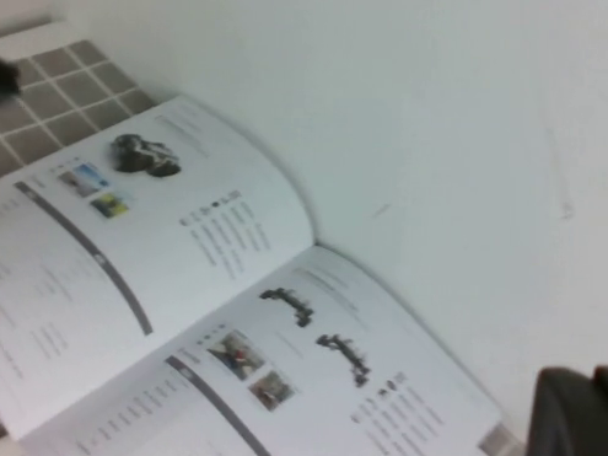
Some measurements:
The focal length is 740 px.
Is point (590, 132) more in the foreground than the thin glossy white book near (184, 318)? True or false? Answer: True
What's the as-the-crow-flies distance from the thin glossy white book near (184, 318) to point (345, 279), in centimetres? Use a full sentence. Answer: As the crow flies, the thin glossy white book near (184, 318) to point (345, 279) is 13.9 cm.
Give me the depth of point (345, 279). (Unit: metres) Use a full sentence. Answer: The range from the camera to point (345, 279) is 0.613 m.
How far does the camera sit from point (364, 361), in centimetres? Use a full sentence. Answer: Along the camera's viewing axis, point (364, 361) is 56.6 cm out.
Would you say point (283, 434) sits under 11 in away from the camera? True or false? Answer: False
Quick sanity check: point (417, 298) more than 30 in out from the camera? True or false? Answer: False
